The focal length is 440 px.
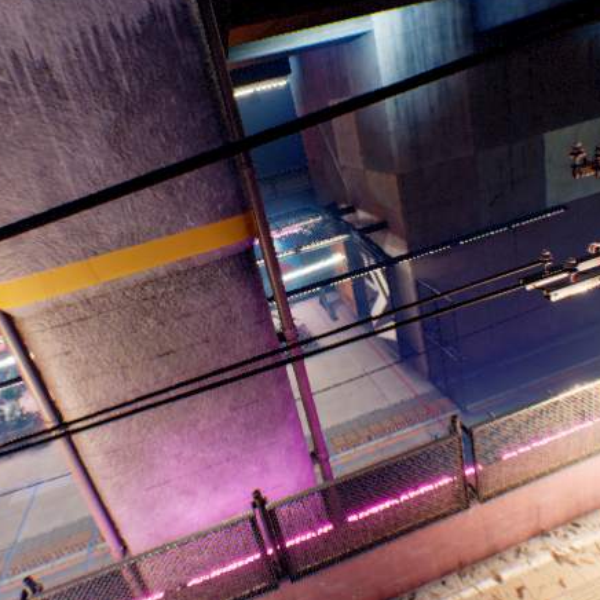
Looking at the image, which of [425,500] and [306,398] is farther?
[306,398]

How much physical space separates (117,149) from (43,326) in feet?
7.76

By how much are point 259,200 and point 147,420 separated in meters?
3.44

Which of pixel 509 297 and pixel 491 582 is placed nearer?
pixel 491 582

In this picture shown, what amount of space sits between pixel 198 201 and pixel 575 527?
669 centimetres

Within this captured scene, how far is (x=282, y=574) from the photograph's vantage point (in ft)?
18.4

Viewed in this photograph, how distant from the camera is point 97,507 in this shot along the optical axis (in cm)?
687

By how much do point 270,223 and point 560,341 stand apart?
14764 mm

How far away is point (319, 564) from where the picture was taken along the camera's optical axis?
5534 millimetres

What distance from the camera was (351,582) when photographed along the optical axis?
19.1 ft

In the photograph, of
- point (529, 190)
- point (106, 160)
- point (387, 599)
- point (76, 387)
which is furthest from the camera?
point (529, 190)

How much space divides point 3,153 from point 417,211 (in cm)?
1440

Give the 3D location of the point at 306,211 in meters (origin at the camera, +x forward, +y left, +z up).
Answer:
(23.67, -0.30, 4.93)

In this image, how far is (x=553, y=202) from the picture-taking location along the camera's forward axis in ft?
59.1

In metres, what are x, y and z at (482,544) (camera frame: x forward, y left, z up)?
(6.20, -2.41, -3.20)

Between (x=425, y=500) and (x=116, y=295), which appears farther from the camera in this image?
(x=425, y=500)

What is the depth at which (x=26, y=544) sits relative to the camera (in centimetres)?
1631

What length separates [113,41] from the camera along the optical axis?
4390 millimetres

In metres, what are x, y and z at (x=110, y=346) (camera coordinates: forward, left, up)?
(5.63, 2.43, -0.57)

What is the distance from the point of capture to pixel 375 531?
5561 mm

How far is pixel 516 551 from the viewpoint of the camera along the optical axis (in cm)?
631

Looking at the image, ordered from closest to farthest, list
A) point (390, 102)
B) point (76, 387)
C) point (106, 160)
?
point (106, 160), point (76, 387), point (390, 102)

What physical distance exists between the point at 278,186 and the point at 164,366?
32.6 m
